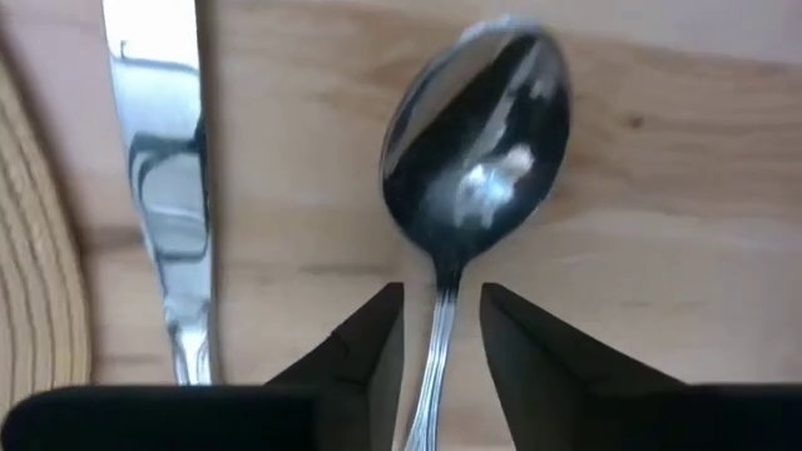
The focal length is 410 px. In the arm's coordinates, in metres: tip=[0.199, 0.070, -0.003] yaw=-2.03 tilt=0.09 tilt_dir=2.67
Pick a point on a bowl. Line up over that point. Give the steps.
Bowl: at (476, 138)
Spot straight below the gripper: (441, 288)
Gap right in the image ≈ 0.005 m
Gap up in the image ≈ 0.044 m
Image right, in the arm's axes = (cos(yaw), sin(yaw)) = (cos(-2.03), sin(-2.03)) = (-0.443, -0.896)
Image up, in the arm's axes = (-sin(yaw), cos(yaw)) = (0.896, -0.443)
Move = gap right × image right + gap up × image up = 0.005 × (-0.443, -0.896) + 0.044 × (0.896, -0.443) = (0.037, -0.024) m
Goal = tip + move = (0.199, 0.070) + (0.037, -0.024) = (0.236, 0.046) m
Length of the move = √(0.037² + (-0.024)²) = 0.044 m
Lined up before moving (within 0.02 m)? 0.044 ≥ 0.02, so no
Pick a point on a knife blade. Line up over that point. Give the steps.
Knife blade: at (163, 163)
Spot straight below the gripper: (441, 288)
Gap right in the image ≈ -0.070 m
Gap up in the image ≈ 0.035 m
Image right, in the arm's axes = (cos(yaw), sin(yaw)) = (cos(-2.03), sin(-2.03)) = (-0.443, -0.896)
Image up, in the arm's axes = (-sin(yaw), cos(yaw)) = (0.896, -0.443)
Move = gap right × image right + gap up × image up = -0.070 × (-0.443, -0.896) + 0.035 × (0.896, -0.443) = (0.062, 0.047) m
Goal = tip + move = (0.199, 0.070) + (0.062, 0.047) = (0.261, 0.117) m
Length of the move = √(0.062² + 0.047²) = 0.078 m
Lined up before moving (within 0.02 m)? 0.078 ≥ 0.02, so no
